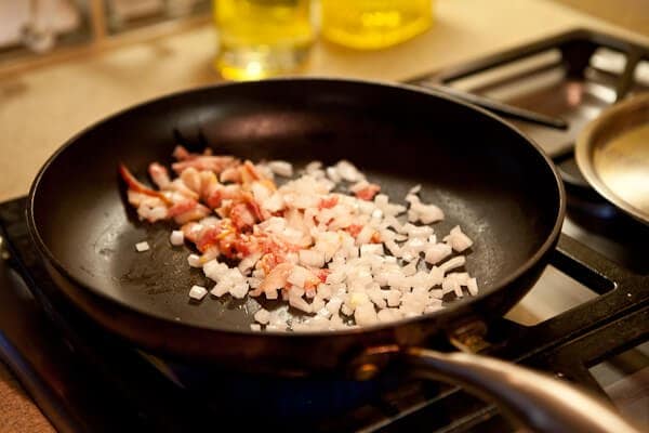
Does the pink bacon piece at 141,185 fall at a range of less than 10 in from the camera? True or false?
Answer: False.
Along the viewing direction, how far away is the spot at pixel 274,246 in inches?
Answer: Around 29.8 in.
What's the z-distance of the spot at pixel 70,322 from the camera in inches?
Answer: Around 28.1 in.
